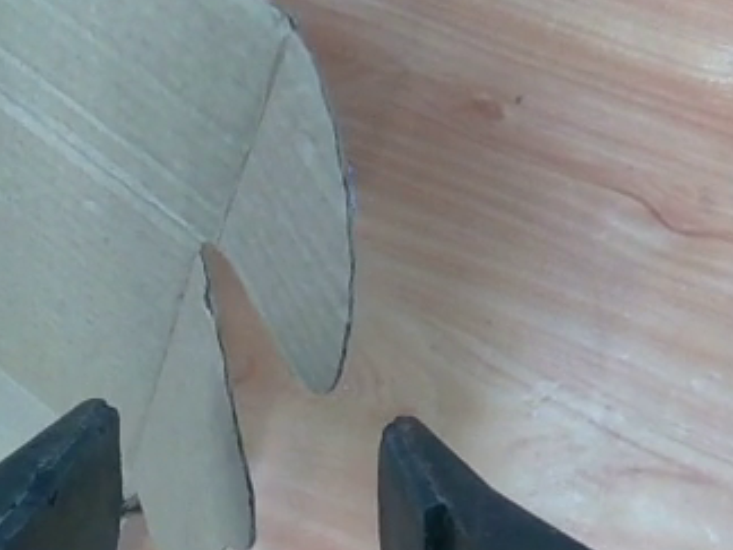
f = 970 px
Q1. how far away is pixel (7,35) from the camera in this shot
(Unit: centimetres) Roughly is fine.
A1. around 17 centimetres

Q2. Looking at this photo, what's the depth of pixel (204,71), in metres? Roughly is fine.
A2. around 0.15 metres

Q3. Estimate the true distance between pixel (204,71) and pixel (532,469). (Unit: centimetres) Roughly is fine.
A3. around 17 centimetres

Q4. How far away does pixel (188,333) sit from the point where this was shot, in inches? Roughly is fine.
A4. around 7 inches

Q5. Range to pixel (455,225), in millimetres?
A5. around 278 millimetres

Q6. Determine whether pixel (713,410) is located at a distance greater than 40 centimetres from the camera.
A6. no

